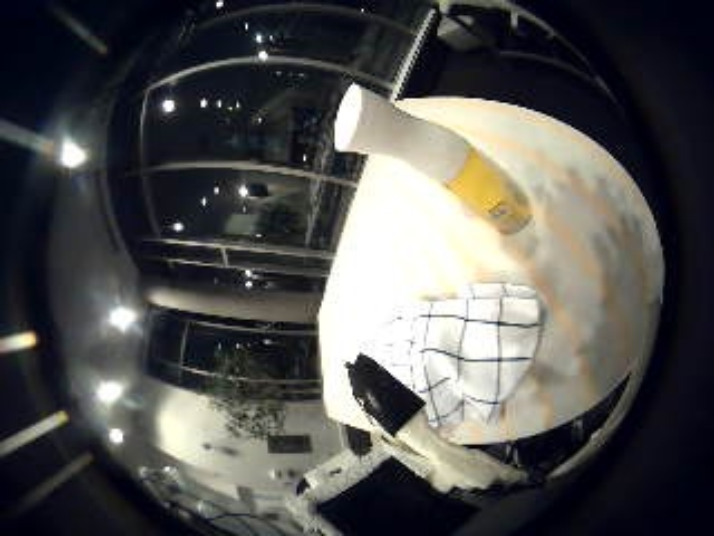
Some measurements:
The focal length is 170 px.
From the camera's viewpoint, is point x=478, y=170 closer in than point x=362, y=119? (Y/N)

N

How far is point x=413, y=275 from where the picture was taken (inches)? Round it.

16

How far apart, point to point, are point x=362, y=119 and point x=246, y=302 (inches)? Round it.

118

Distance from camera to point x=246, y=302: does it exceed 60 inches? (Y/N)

Y

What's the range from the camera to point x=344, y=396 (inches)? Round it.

29

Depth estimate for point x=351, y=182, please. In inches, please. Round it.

79

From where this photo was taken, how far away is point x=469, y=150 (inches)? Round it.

4

